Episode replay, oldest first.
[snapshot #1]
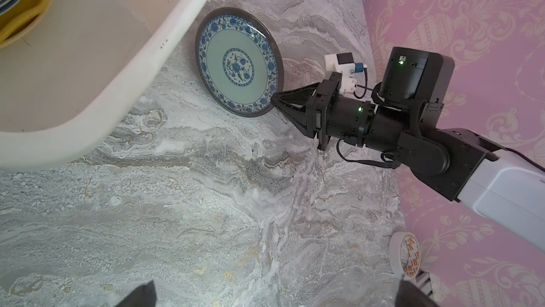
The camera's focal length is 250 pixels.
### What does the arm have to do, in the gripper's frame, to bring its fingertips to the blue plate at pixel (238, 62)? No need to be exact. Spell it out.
Left by five centimetres, up by three centimetres and forward by thirty-four centimetres.

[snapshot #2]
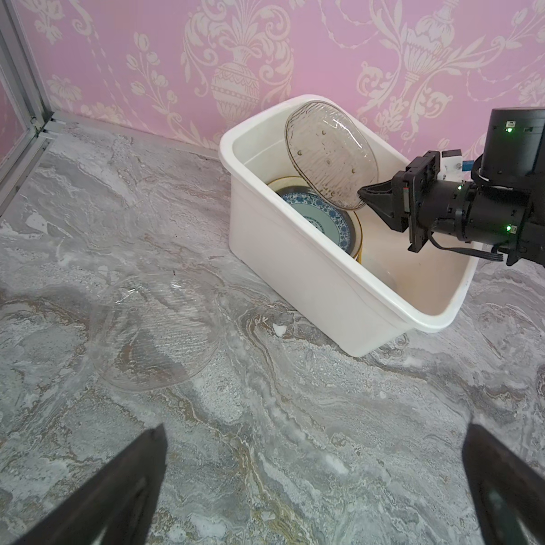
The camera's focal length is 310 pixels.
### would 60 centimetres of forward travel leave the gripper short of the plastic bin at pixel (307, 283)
No.

